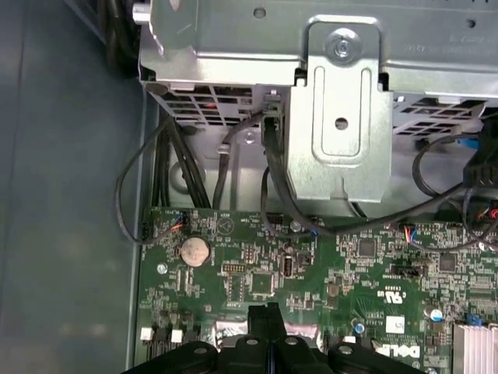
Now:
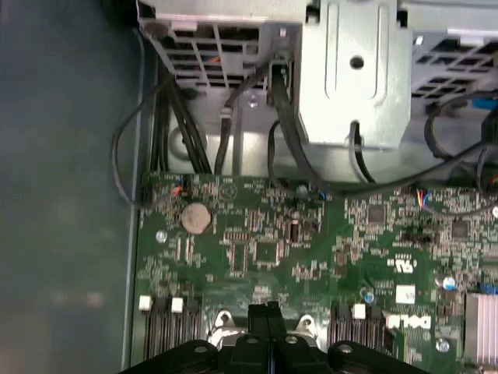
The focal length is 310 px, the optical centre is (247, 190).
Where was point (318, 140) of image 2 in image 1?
[305, 196]
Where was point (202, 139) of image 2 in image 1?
[201, 173]
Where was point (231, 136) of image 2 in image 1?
[229, 170]
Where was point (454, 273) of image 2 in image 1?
[442, 305]
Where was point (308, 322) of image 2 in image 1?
hidden
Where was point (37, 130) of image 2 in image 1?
[49, 195]
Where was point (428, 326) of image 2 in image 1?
[417, 356]
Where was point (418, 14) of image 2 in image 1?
[398, 77]
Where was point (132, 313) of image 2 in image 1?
[134, 342]
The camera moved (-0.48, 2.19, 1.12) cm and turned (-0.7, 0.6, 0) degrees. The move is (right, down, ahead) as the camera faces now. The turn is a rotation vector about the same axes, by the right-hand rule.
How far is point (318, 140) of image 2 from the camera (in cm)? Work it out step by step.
Match in image 1: (305, 196)
Lens distortion: small
With the camera's turn undone = (305, 196) rotated by (0.7, -0.6, 0) degrees = (302, 192)
Shift in y = 192 - 140 = 52 px
Pixels from centre = 192 - 190 = 2 px
Depth = (focal length × move down - pixels from centre × move ahead) / shift = (310 × 2.19 - 2 × 1.12) / 52 = (678.9 - 2.24) / 52 = 676.66 / 52 = 13.0 cm
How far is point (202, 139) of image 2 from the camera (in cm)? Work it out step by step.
Match in image 1: (201, 173)
Lens distortion: small
With the camera's turn undone = (201, 173) rotated by (0.7, -0.6, 0) degrees = (198, 169)
Shift in y = 169 - 139 = 30 px
Pixels from centre = 169 - 190 = -21 px
Depth = (focal length × move down - pixels from centre × move ahead) / shift = (310 × 2.19 - (-21) × 1.12) / 30 = (678.9 - (-23.52)) / 30 = 702.42 / 30 = 23.4 cm
